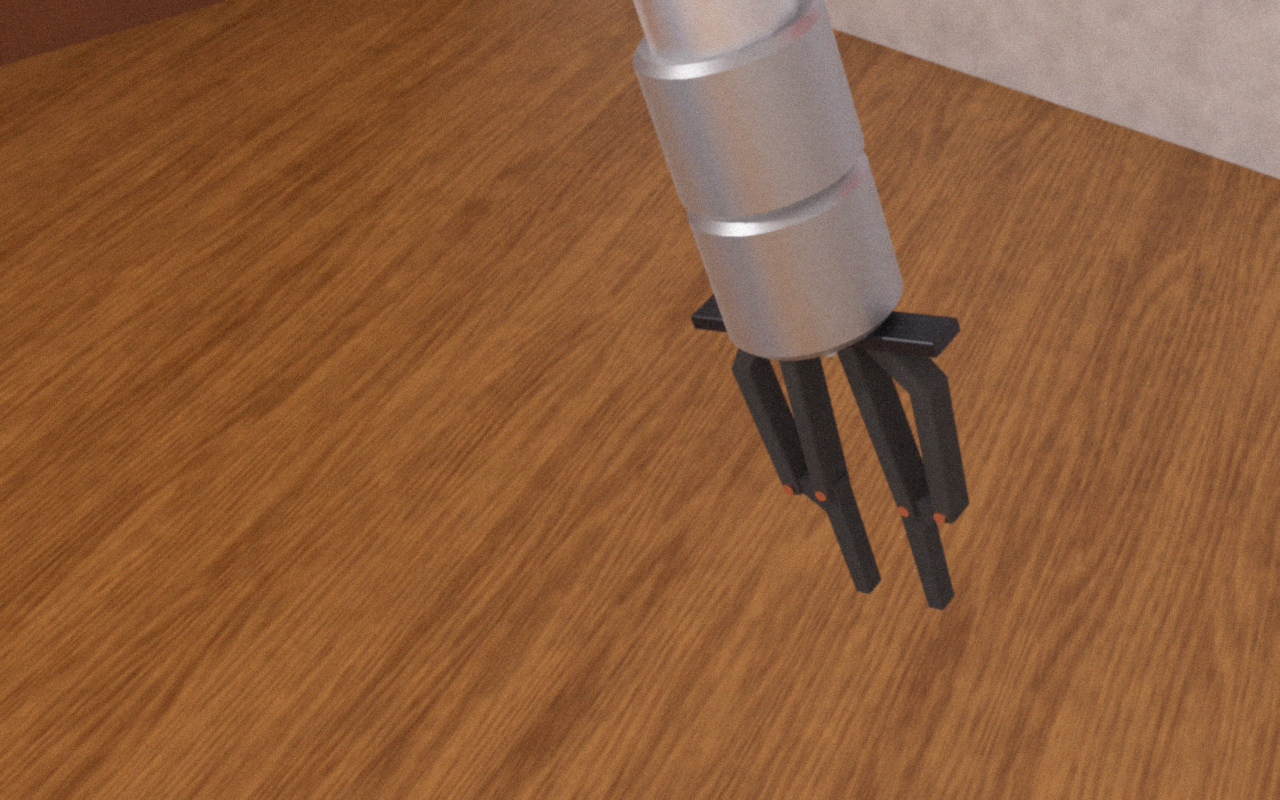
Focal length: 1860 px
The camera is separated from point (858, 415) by 2.29 m.
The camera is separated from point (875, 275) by 0.61 m.
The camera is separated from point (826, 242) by 0.59 m.
